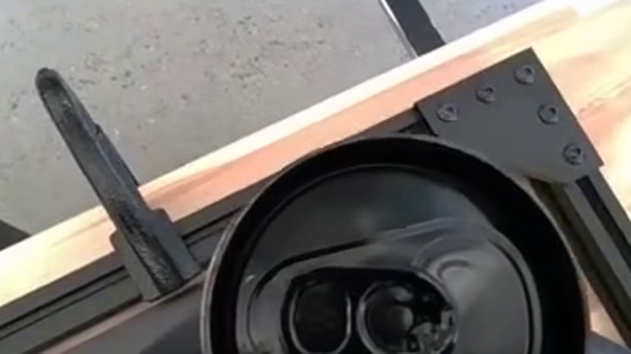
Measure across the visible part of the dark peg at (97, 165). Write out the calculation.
True size ≈ 9.3 cm
Endpoints: (38, 72), (176, 288)
Size in pixels = sqrt((176 - 38)^2 + (288 - 72)^2) = 256 px
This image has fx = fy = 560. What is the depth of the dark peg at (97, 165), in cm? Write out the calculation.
Distance from the camera = focal length * true size / size in pixels = 560 * 9.3 / 256 = 20.3 cm
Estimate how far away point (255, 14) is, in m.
1.16
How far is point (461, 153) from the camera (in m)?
0.09
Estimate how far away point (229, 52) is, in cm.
113.8
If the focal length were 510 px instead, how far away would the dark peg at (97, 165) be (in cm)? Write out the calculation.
Distance from the camera = focal length * true size / size in pixels = 510 * 9.3 / 256 = 18.5 cm
